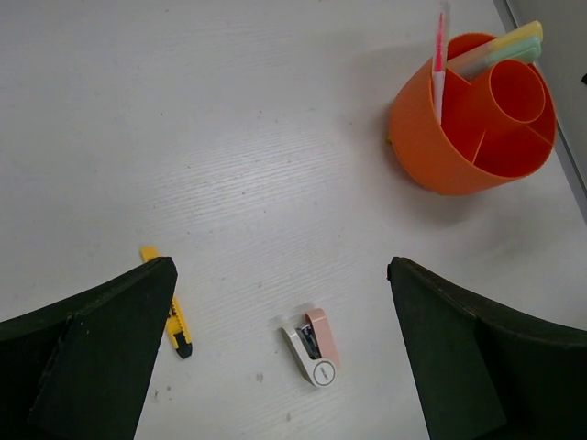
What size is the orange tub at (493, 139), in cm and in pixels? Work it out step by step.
Real span ≈ 16.3 cm
Opposite edges: (389, 127), (555, 127)
Apparent span = 555 - 389 = 166 px
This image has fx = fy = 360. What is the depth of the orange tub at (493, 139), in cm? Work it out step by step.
Depth = focal length * real span / apparent span = 360 * 16.3 / 166 = 35.3 cm
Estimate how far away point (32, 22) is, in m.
0.323
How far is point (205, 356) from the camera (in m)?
0.318
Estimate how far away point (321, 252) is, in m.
0.365
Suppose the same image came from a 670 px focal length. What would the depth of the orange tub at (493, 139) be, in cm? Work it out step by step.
Depth = focal length * real span / apparent span = 670 * 16.3 / 166 = 65.8 cm
